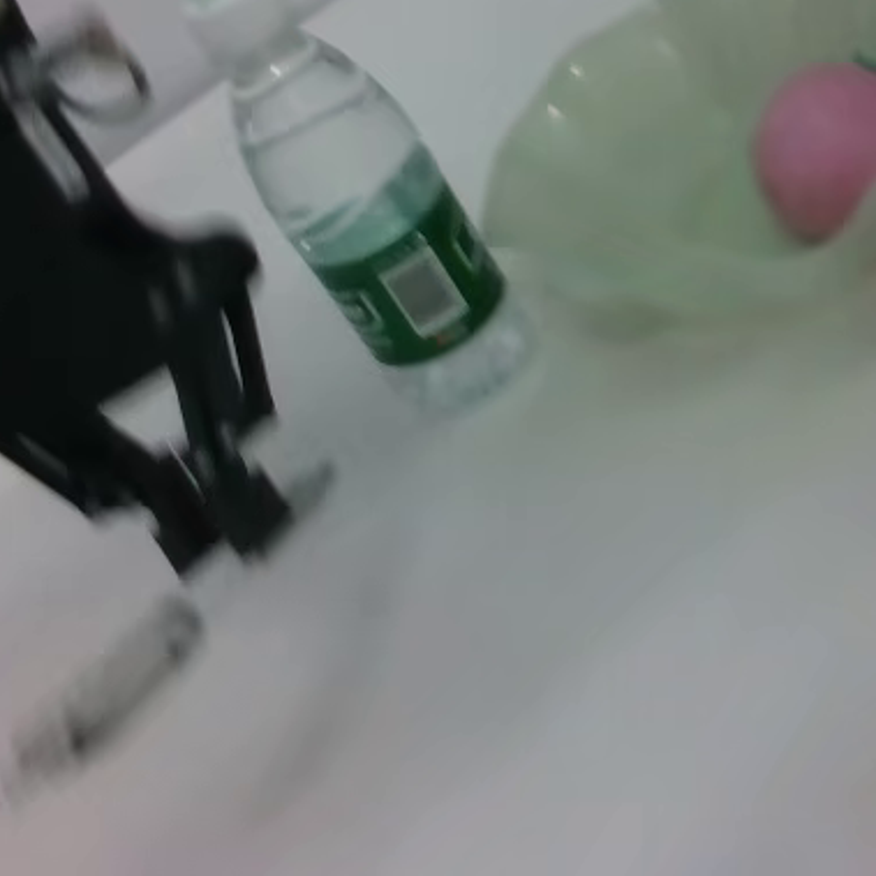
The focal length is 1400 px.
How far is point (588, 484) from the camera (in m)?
0.47
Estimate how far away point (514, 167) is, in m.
0.55
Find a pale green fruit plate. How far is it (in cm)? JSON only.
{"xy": [622, 176], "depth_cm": 57.2}
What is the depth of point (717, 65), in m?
0.59
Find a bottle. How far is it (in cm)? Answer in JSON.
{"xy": [350, 183], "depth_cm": 47.6}
